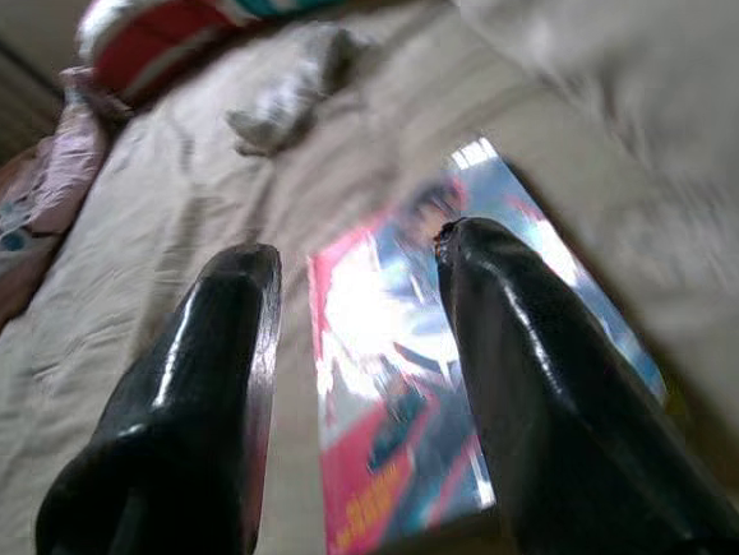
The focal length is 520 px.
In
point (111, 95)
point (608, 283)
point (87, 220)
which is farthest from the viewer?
point (111, 95)

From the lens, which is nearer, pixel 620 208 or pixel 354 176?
pixel 620 208

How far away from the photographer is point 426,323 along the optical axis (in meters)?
0.230

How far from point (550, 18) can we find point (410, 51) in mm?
233

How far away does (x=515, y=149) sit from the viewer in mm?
290

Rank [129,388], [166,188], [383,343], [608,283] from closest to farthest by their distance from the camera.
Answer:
[129,388] → [608,283] → [383,343] → [166,188]

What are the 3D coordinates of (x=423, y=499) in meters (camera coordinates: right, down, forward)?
(0.019, 0.078, 0.180)

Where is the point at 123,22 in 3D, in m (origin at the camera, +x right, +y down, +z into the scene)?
(-0.439, -0.454, 0.876)

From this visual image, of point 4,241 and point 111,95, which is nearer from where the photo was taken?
point 4,241

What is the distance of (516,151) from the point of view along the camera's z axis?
0.288 metres

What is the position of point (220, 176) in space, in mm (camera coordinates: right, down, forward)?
(-167, -112, 557)

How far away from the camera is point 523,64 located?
1.060 feet

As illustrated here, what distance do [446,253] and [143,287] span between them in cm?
47.0

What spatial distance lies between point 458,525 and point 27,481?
0.395 m

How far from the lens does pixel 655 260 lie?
0.644 ft

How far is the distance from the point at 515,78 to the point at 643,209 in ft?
0.527

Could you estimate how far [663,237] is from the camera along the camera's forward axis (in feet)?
0.647

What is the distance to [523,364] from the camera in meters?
0.064

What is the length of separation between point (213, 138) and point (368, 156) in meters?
0.357

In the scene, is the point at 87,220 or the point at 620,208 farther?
the point at 87,220

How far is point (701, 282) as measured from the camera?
179mm

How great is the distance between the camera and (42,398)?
0.487m

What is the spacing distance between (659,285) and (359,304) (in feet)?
0.453
